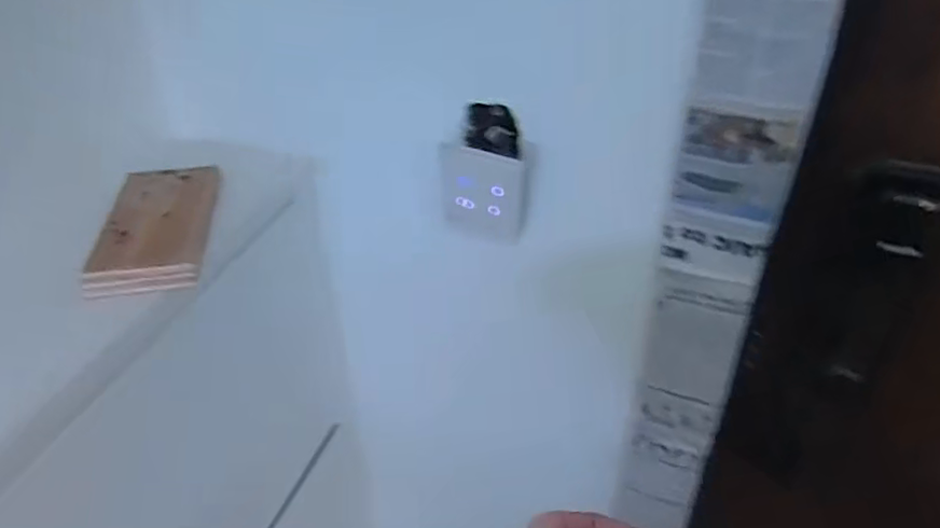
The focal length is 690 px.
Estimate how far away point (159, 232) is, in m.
0.659
